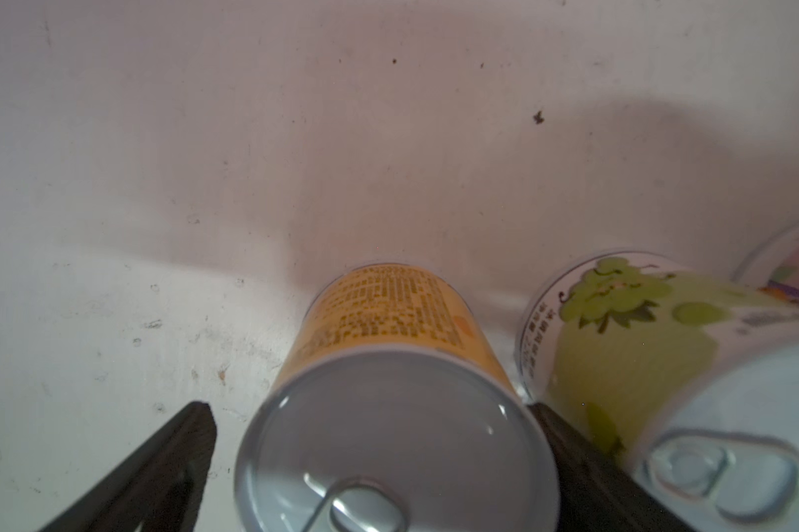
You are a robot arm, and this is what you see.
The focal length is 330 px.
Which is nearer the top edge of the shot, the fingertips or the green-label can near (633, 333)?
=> the green-label can near (633, 333)
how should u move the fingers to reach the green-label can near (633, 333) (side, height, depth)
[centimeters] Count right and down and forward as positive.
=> (7.1, -2.7, 0.5)
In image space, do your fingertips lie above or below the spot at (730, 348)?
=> below
